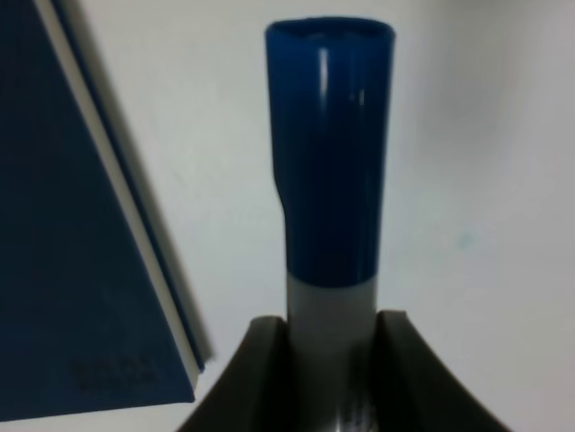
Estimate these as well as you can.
The notebook at <37, 216> appears at a camera distance of 273 millimetres.
In camera coordinates, the surface at <371, 422> has a depth of 87 millimetres.
Of the surface at <460, 105> and the surface at <439, 369>, the one nearer the lens is the surface at <439, 369>.
As for the surface at <500, 224> and the surface at <292, 326>, the farther away is the surface at <500, 224>.
The estimated depth of the surface at <38, 175> from the camera is 264 millimetres.
From where the picture was taken, the surface at <223, 191> is about 279 millimetres away.
